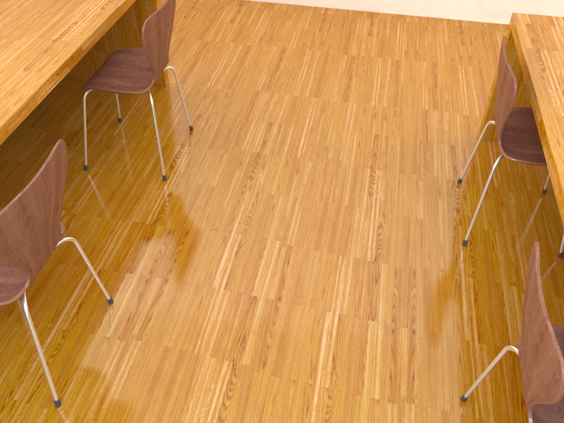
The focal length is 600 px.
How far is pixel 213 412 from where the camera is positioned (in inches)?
69.8

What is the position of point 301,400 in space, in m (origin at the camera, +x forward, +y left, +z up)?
(1.81, -0.06, -0.57)

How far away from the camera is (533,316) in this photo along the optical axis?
1.26 metres

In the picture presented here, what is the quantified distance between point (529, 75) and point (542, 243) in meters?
0.66

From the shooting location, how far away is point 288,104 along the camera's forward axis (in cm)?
315

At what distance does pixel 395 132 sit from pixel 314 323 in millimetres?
1287

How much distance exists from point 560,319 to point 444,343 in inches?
17.4

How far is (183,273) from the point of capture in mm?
2201

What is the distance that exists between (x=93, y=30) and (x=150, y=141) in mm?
633

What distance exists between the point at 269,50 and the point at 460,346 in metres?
2.27

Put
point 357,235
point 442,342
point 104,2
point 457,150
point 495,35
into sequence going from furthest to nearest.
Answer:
1. point 495,35
2. point 457,150
3. point 104,2
4. point 357,235
5. point 442,342

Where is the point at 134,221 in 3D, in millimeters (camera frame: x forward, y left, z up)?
(2416, 591, -40)

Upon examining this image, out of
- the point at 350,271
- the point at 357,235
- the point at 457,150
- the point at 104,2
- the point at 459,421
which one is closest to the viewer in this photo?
the point at 459,421

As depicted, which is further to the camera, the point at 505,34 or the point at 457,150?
the point at 505,34

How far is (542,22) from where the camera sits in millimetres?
2519

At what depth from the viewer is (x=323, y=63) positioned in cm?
351

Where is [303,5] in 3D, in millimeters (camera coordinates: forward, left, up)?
(4163, -144, 1400)

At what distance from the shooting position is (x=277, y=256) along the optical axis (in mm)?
2282

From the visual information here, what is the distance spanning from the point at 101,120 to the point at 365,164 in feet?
4.30

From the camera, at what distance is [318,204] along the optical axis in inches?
99.5

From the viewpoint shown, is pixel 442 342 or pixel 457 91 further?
pixel 457 91

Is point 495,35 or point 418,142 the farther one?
point 495,35

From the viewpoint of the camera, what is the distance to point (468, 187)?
264 centimetres
